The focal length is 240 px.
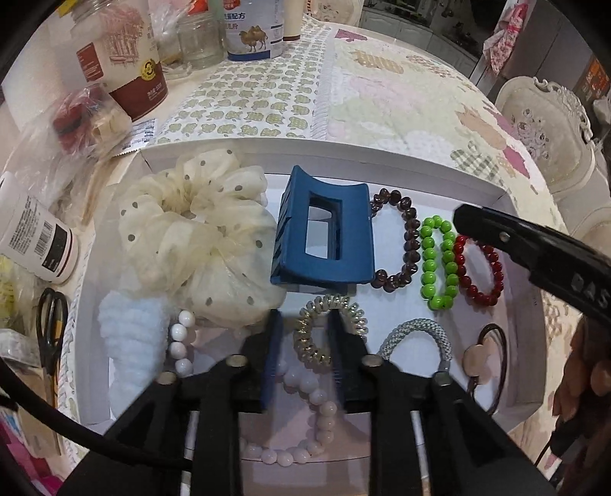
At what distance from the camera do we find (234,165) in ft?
0.464

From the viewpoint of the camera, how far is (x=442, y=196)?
18.3cm

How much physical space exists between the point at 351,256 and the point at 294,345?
58mm

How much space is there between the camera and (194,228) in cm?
10.8

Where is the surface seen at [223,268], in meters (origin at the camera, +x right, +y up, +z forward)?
(-0.040, -0.006, 0.109)

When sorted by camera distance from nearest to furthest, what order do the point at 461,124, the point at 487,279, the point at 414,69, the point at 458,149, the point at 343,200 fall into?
the point at 343,200 < the point at 487,279 < the point at 458,149 < the point at 461,124 < the point at 414,69

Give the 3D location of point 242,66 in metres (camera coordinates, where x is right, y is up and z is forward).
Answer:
(-0.096, 0.286, 0.259)

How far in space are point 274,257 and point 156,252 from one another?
6.0cm

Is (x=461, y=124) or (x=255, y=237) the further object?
(x=461, y=124)

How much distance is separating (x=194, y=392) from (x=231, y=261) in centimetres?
6.5

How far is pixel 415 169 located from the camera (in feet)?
0.536

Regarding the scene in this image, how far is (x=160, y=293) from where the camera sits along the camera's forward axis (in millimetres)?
98

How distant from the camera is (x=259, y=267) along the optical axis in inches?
4.81

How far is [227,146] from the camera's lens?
14.7 centimetres

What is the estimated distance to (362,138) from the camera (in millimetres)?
205

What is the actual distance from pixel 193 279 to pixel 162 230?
30mm

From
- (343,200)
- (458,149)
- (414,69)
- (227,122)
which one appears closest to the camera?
(343,200)

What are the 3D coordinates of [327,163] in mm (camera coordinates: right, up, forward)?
(16, 69, 163)

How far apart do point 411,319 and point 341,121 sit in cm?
19.9

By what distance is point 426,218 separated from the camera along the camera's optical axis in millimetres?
163

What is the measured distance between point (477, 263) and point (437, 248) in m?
0.046

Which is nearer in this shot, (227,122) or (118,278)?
(118,278)

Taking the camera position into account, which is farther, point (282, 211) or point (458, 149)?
point (458, 149)
